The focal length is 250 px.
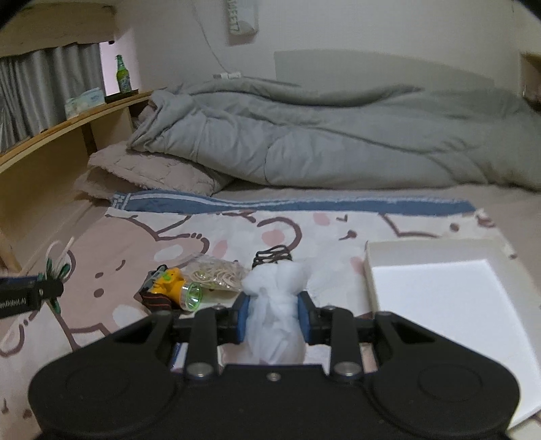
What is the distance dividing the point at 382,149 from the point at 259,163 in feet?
1.12

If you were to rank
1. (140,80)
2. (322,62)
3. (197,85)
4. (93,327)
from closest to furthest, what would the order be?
1. (93,327)
2. (197,85)
3. (322,62)
4. (140,80)

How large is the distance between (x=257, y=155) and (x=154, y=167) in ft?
0.93

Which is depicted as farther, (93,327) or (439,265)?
(439,265)

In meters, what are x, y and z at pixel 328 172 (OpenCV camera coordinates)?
(0.136, -0.162, 0.632)

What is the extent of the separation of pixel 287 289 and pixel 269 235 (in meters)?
0.36

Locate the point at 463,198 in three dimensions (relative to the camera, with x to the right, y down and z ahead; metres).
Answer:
(0.519, -0.099, 0.552)

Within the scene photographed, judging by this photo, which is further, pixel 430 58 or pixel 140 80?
pixel 140 80

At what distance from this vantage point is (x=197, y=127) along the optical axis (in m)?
0.62

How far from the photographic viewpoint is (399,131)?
625mm

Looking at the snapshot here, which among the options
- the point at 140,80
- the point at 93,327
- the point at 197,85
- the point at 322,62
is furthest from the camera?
the point at 140,80

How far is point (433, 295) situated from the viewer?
12.83 inches

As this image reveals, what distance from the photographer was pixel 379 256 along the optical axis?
38.2cm

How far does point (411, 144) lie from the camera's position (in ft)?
1.99

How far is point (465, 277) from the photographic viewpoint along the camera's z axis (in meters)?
0.34

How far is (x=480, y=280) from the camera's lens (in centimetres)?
32.6

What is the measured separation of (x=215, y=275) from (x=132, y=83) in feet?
4.18

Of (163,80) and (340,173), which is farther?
(163,80)

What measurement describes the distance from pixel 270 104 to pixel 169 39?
0.74m

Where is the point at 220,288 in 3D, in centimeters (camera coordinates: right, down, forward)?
(-8.0, 7.9, 35.6)

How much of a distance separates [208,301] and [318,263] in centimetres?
18.8

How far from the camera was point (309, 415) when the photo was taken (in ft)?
0.14

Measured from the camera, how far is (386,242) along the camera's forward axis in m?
0.37
